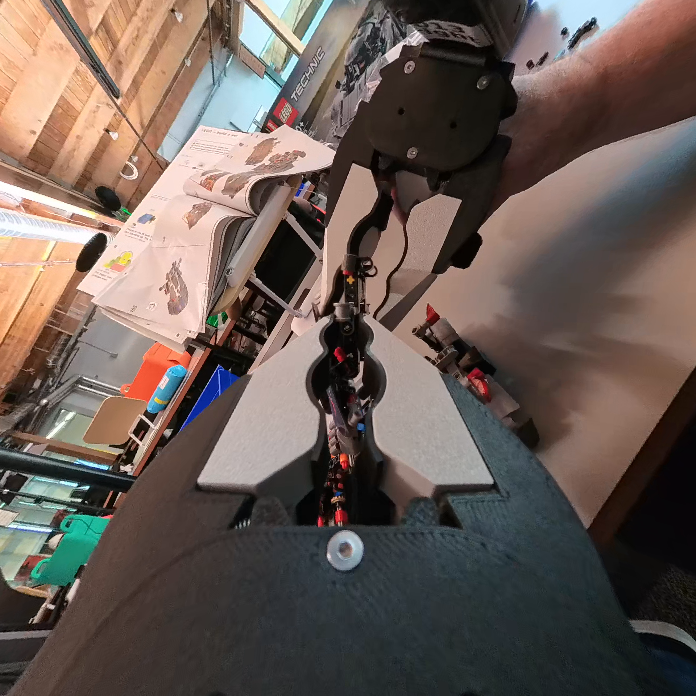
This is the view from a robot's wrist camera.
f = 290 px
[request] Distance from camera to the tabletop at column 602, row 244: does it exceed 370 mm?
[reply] no
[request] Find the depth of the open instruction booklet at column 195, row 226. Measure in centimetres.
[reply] 46 cm
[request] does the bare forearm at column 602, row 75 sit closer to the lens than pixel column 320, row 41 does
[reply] yes
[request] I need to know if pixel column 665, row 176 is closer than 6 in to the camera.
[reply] no
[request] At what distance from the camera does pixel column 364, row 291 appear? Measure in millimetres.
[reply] 159 mm
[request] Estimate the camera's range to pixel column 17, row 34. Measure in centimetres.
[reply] 281 cm
